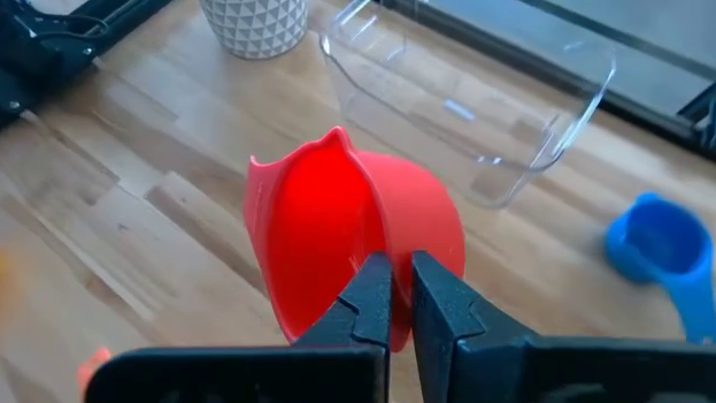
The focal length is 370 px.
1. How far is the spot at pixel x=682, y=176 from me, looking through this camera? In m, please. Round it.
Depth: 0.41 m.
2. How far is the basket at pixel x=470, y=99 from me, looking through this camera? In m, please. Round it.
Depth: 0.47 m.
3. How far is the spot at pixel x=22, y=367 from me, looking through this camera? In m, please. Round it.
Depth: 0.35 m.
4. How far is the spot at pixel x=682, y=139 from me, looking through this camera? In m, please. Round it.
Depth: 0.42 m.
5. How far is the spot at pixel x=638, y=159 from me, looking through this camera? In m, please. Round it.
Depth: 0.42 m.
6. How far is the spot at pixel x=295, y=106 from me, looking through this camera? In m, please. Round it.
Depth: 0.47 m.
